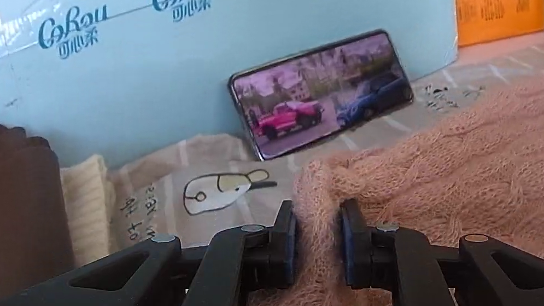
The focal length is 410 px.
**Question:** narrower than 4 cm, the phone near (320, 95)?
**Answer:** No

